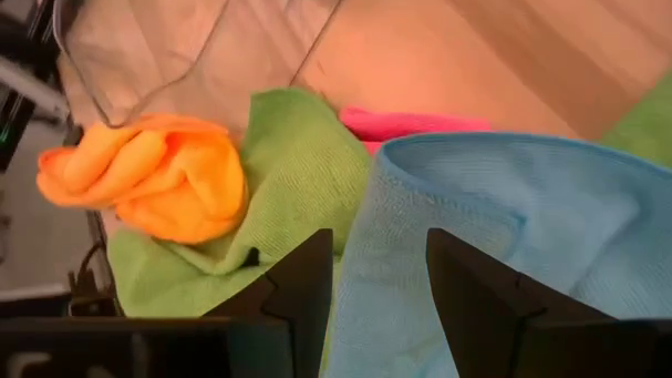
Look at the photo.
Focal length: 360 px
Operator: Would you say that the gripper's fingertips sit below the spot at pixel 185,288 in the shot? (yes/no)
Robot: No.
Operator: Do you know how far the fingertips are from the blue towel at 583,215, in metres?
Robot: Approximately 0.102 metres.
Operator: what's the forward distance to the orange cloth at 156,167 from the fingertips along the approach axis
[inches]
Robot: Approx. 9.1 inches.
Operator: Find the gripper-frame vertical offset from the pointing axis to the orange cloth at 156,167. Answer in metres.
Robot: Down 0.055 metres.
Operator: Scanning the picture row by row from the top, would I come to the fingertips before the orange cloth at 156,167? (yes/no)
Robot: No.
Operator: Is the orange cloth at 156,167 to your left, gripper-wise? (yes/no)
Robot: Yes.
